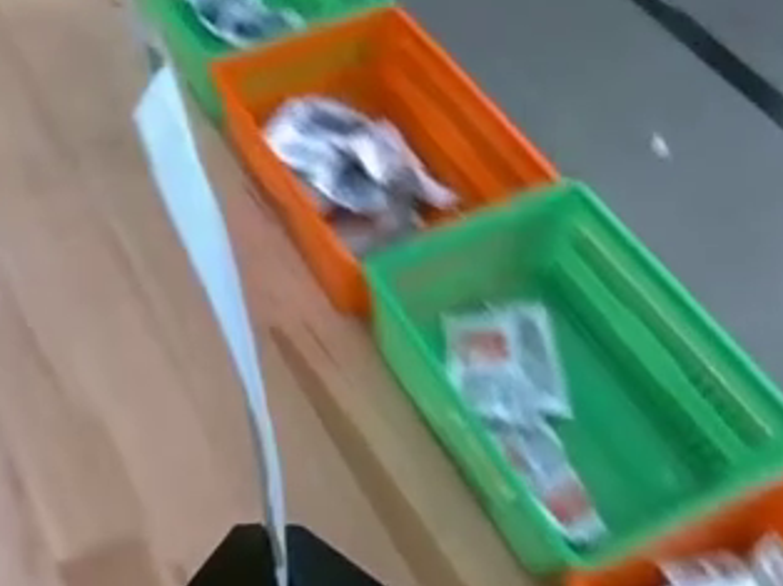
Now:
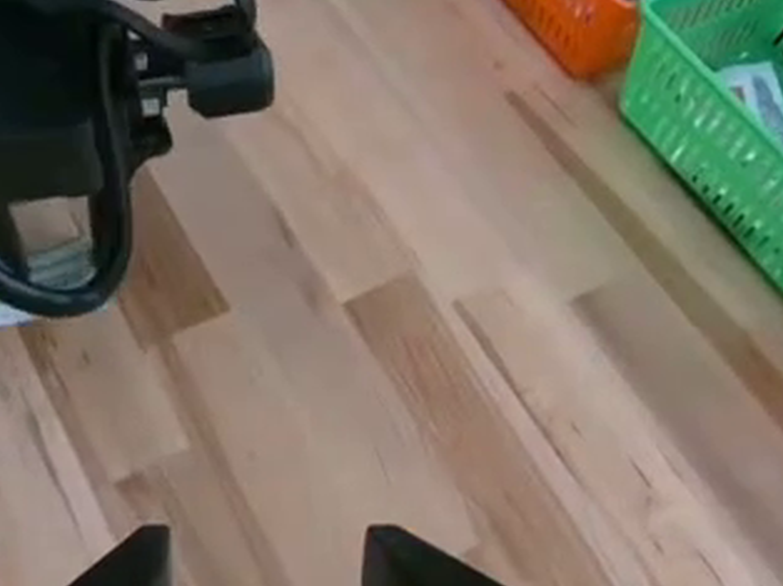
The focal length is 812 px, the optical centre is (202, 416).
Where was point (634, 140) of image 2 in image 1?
[393, 384]
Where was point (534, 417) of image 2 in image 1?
out of view
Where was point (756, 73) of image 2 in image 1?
[526, 314]
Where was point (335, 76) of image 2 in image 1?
[103, 309]
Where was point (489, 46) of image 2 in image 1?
[264, 278]
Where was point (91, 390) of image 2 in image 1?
out of view
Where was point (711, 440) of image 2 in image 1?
out of view
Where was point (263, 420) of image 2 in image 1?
out of view
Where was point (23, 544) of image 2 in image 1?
out of view
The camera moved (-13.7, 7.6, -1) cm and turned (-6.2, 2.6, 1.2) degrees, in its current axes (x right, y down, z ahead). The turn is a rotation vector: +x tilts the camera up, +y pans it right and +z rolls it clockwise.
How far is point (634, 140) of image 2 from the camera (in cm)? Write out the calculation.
Same point in image 1: (393, 384)
Lens distortion: small
Corrected for the turn = (393, 384) rotated by (6.2, -2.6, -1.2) degrees = (355, 292)
Parallax in x = 355 - 634 = -279 px
Pixels from centre = 355 - 202 = 153 px
Depth = (focal length · move right - pixels from centre · move ahead) / parallax = (812 · (-13.7) - 153 · (-1)) / (-279) = (-11124.4 - (-153)) / (-279) = -10971.4 / (-279) = 39.3 cm
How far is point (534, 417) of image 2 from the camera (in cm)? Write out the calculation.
Same point in image 1: out of view, so can't triangulate
Estimated depth ≈ 33.4 cm
